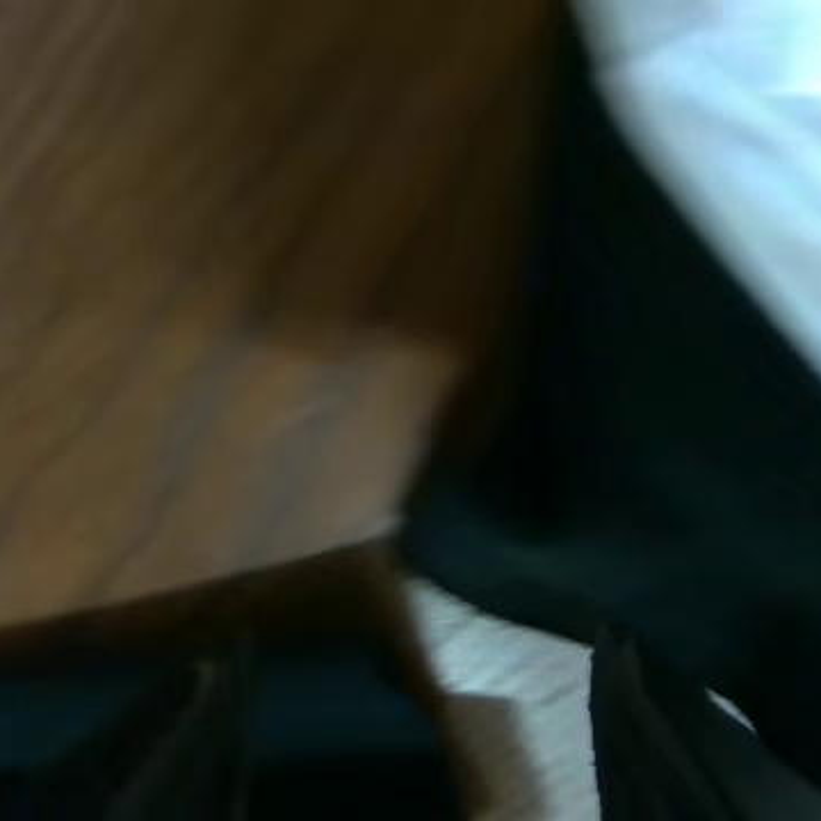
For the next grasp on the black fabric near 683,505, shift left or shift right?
right
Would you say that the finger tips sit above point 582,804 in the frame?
yes
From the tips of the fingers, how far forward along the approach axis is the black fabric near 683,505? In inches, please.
1.6
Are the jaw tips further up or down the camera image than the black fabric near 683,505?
down
